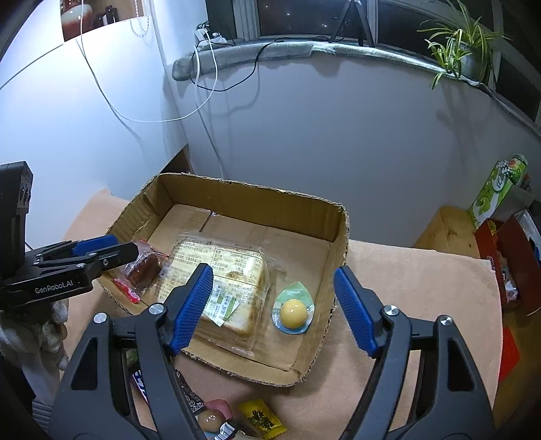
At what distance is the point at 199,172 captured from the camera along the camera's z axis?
2.682 feet

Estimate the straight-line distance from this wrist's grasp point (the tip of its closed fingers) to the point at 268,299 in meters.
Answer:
0.086

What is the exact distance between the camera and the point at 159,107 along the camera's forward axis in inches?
20.93

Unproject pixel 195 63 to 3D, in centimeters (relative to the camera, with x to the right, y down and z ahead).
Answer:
(-21.8, -43.1, 45.5)

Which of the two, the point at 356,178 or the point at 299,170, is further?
the point at 299,170

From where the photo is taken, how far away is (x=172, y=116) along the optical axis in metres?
0.602

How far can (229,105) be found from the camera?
1.836ft

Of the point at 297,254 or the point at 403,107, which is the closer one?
the point at 297,254

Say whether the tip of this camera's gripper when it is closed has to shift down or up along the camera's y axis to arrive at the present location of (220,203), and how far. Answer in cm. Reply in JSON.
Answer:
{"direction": "up", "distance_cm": 5.0}

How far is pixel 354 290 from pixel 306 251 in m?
0.145

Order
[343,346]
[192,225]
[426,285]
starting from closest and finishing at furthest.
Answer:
1. [343,346]
2. [426,285]
3. [192,225]

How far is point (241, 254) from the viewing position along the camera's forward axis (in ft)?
0.654

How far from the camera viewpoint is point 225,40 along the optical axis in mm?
514

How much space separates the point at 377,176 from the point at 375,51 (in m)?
0.375

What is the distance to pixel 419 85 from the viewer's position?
34.1 cm

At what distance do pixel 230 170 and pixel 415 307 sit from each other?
712 mm

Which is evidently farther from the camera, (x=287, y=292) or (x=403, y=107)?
(x=403, y=107)

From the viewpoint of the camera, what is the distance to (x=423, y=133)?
42.7 centimetres

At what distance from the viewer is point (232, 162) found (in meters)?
0.729

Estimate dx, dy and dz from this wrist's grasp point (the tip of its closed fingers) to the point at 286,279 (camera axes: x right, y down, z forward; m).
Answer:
(0.015, 0.033, 0.085)

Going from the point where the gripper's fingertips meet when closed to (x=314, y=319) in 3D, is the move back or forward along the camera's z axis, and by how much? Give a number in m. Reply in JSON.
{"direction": "forward", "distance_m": 0.044}

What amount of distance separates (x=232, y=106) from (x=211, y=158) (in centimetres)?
24.6

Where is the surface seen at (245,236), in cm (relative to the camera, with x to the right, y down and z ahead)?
(-3.2, 2.8, 25.4)

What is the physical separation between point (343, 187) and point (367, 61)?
1.342 feet

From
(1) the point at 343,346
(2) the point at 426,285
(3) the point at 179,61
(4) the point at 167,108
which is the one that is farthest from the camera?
(4) the point at 167,108

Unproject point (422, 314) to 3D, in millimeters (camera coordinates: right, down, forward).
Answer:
(168, 113, 167)

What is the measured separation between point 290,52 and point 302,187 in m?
0.443
